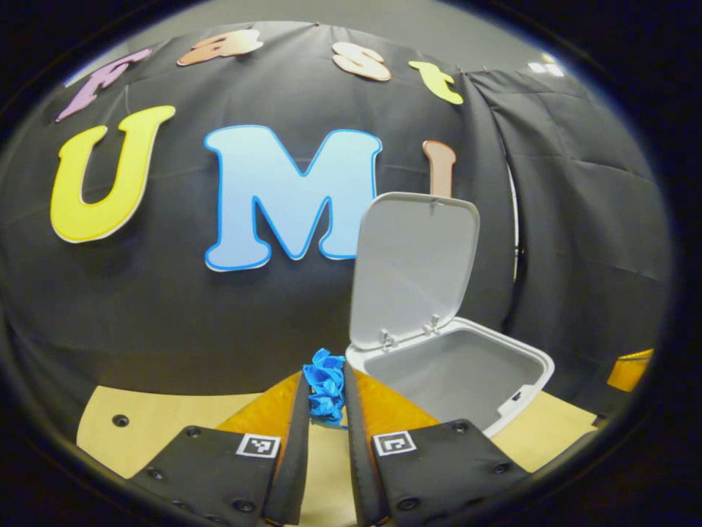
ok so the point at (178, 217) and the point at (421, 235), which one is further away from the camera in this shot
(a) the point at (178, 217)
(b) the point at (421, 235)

a

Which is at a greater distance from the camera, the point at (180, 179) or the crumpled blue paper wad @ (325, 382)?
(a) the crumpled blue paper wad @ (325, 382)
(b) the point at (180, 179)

b

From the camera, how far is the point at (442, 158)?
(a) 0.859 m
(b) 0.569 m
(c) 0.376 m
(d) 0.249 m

b

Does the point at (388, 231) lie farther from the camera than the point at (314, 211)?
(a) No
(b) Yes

a

